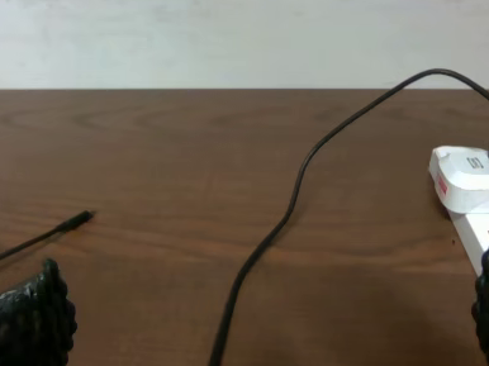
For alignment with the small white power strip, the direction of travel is right.
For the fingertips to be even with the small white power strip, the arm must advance twenty centimetres.
